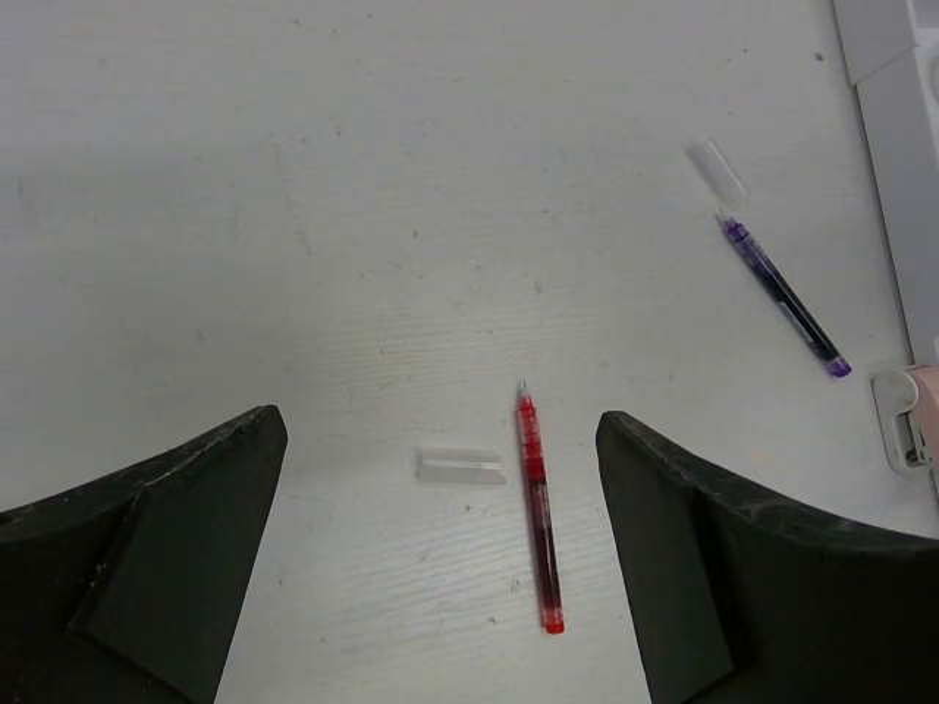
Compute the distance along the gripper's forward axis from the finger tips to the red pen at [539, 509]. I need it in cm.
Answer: 4.1 cm or so.
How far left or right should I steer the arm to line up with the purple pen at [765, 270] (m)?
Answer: 0.182 m right, approximately.
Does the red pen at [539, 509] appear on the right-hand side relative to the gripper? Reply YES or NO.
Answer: YES
